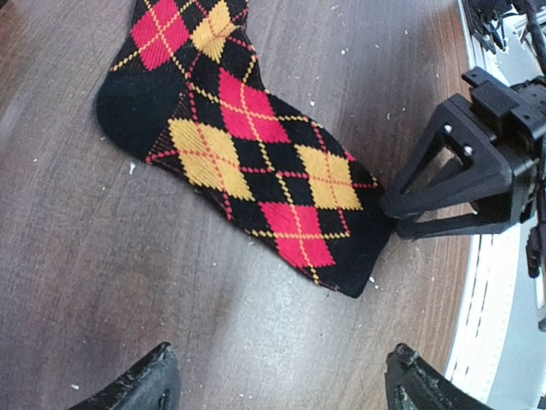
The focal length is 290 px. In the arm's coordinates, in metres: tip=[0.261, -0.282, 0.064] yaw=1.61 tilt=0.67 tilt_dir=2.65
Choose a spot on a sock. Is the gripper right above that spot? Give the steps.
Sock: at (184, 102)
Where the gripper would land: (243, 325)
Offset right in the image ≈ -0.039 m
Offset up in the image ≈ 0.115 m
Image right, in the arm's axes = (cos(yaw), sin(yaw)) = (cos(1.61), sin(1.61)) = (-0.039, 0.999)
Image up, in the arm's axes = (-sin(yaw), cos(yaw)) = (-0.999, -0.039)
Move = offset right * image right + offset up * image up = -0.039 * (-0.039, 0.999) + 0.115 * (-0.999, -0.039) = (-0.113, -0.043) m
New position = tip + move = (0.261, -0.282) + (-0.113, -0.043) = (0.148, -0.325) m
Distance to move = sqrt((-0.113)^2 + (-0.043)^2) = 0.121 m
Lined up (within 0.02 m)? 0.121 >= 0.02, so no
